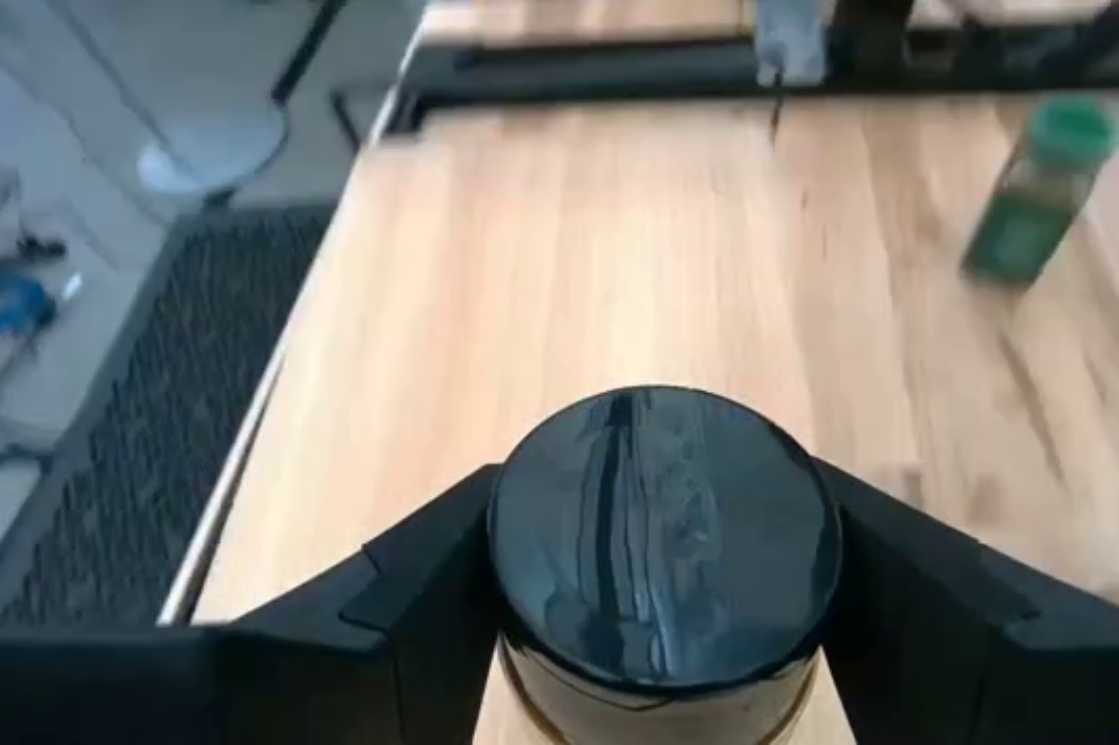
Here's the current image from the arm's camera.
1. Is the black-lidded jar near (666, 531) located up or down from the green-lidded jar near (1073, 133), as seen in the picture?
down
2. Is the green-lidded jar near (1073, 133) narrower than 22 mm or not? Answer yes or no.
no
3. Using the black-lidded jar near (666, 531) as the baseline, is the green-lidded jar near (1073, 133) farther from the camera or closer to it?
farther
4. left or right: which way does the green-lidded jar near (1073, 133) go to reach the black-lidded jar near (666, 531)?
left
